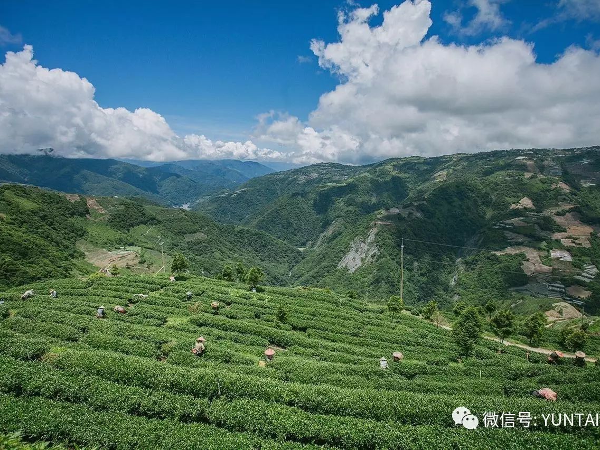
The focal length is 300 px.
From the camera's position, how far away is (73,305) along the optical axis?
1377 inches

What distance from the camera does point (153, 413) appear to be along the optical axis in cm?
1808

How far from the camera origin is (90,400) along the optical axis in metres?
18.2

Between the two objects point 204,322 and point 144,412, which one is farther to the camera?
point 204,322

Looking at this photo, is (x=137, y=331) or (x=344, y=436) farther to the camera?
(x=137, y=331)

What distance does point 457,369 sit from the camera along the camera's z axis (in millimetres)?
28623

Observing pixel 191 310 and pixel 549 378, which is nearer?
pixel 549 378

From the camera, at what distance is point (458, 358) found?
108 ft

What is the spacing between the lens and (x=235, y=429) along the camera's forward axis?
683 inches

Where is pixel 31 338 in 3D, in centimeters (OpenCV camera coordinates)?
(-2004, 859, 2361)

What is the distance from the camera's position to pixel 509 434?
16182 mm

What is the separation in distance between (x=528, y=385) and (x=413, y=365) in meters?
9.04

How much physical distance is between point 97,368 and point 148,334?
7.46 m

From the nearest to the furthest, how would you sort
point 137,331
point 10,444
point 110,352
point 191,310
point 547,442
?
point 10,444
point 547,442
point 110,352
point 137,331
point 191,310

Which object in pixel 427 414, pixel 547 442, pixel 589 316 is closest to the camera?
pixel 547 442

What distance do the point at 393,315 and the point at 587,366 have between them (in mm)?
22300

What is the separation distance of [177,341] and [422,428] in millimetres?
20794

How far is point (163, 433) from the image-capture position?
15930 millimetres

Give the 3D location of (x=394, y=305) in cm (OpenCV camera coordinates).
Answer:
(1535, 1308, 4823)

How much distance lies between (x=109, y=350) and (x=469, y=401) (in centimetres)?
2714

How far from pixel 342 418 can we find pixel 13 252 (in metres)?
92.9

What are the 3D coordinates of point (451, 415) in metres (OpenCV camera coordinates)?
(9.52, 11.94, 18.57)

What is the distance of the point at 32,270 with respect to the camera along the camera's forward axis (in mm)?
71928
